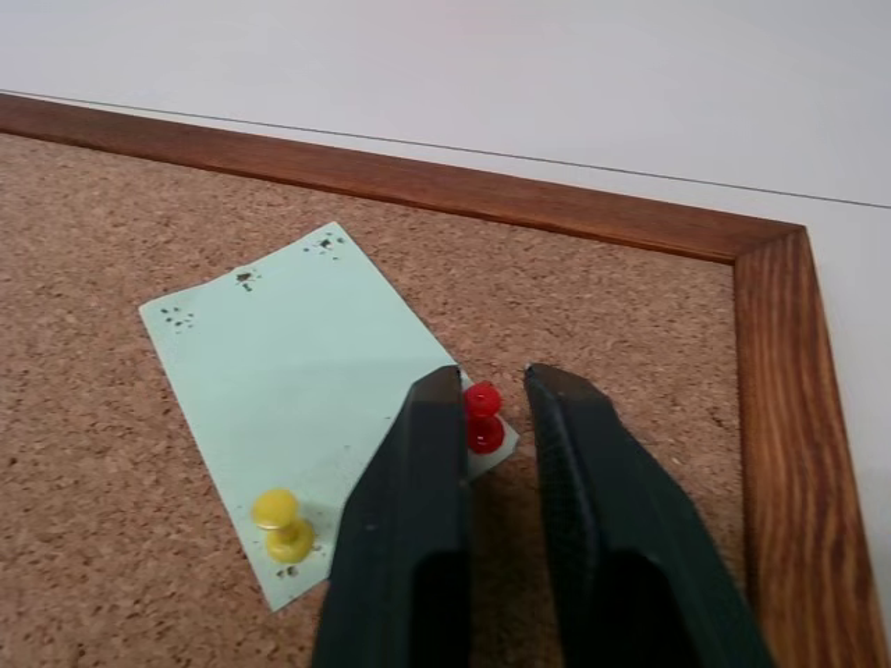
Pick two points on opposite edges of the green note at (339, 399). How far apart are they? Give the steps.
Real size ≈ 5.1 cm
Opposite edges: (203, 460), (446, 352)
Size in pixels = sqrt((446 - 203)^2 + (460 - 352)^2) = 266 px
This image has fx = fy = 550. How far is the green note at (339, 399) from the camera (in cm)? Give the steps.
Depth = focal length * real size / size in pixels = 550 * 5.1 / 266 = 10.5 cm
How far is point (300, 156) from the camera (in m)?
0.160
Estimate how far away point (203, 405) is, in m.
0.107
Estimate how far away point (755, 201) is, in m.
0.167
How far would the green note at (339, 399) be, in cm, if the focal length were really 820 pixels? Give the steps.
Depth = focal length * real size / size in pixels = 820 * 5.1 / 266 = 15.7 cm
